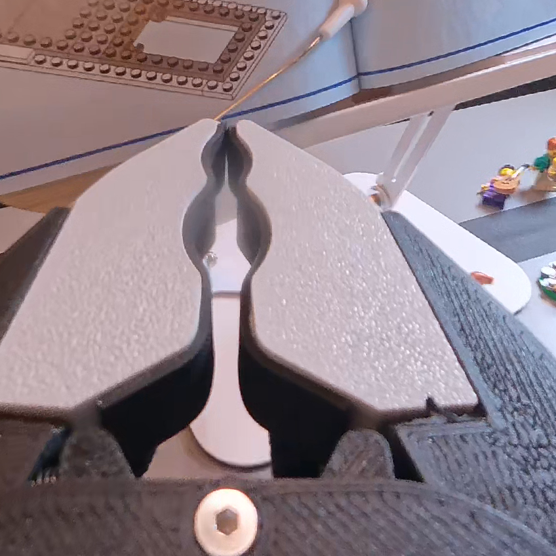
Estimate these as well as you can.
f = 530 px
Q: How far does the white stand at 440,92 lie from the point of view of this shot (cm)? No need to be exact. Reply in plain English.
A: The white stand at 440,92 is at a depth of 21 cm.
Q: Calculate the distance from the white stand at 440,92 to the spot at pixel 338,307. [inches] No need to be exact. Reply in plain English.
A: Straight-line distance, the white stand at 440,92 to the spot at pixel 338,307: 6 in.
